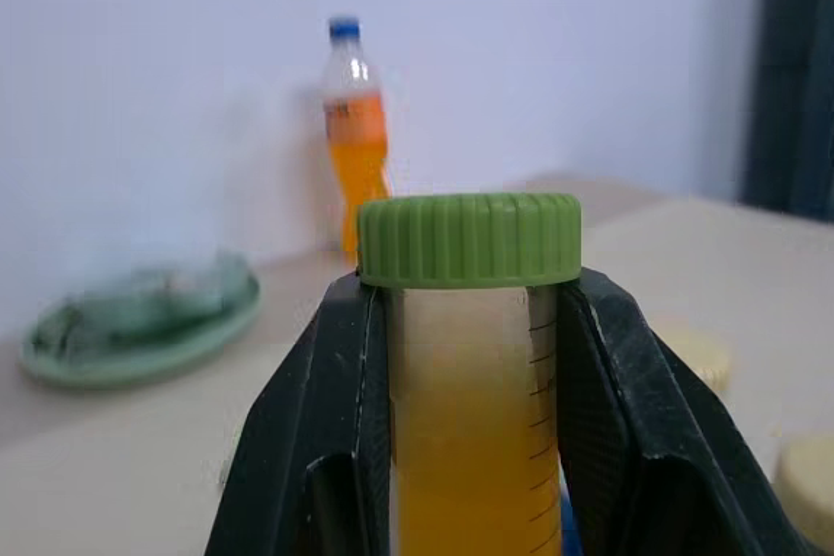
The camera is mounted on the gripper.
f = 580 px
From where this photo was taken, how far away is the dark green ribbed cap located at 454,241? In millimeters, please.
Approximately 76 millimeters
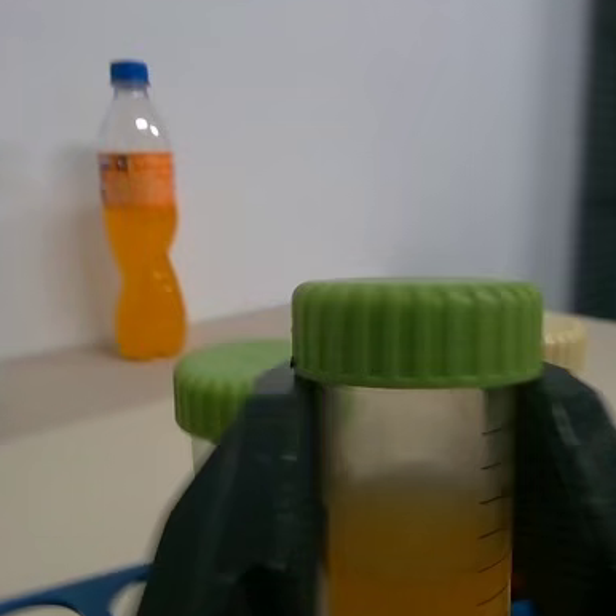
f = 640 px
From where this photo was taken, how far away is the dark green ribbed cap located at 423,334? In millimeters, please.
Approximately 77 millimeters
